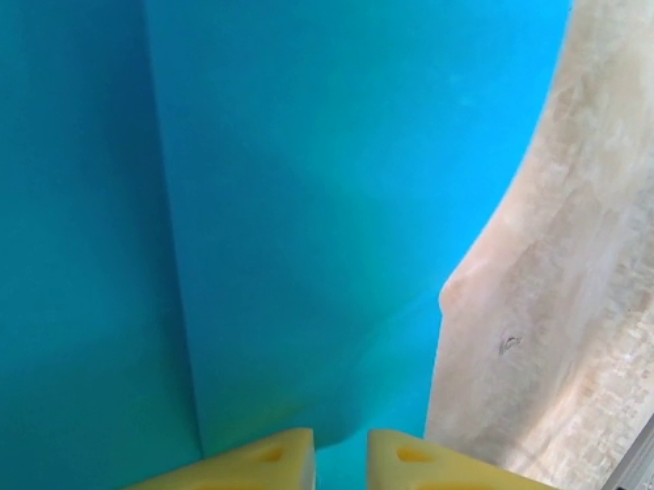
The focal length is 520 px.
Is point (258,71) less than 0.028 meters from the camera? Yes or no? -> No
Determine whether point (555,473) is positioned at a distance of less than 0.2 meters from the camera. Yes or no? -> No
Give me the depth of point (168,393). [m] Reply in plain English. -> From the viewpoint of this photo, point (168,393) is 0.069 meters away.
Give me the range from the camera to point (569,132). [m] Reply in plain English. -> In this image, the depth of point (569,132) is roughly 0.134 meters.
